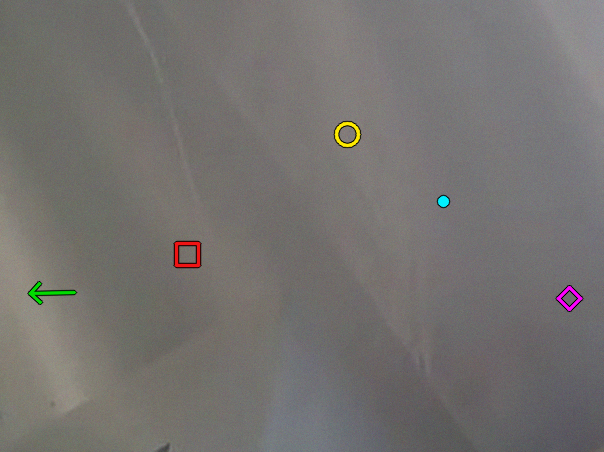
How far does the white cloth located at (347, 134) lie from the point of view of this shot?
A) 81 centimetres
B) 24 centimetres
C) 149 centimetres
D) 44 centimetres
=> A
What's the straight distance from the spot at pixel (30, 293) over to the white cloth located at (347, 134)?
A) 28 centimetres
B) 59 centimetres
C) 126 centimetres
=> A
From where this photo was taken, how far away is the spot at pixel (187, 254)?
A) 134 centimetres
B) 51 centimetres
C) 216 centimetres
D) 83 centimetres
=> D
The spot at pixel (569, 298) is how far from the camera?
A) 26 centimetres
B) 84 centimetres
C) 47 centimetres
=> B
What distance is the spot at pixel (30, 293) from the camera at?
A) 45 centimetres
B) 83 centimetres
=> B
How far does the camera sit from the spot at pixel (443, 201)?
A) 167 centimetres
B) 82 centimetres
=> B
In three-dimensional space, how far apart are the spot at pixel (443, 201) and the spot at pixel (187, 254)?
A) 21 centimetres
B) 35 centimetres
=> A
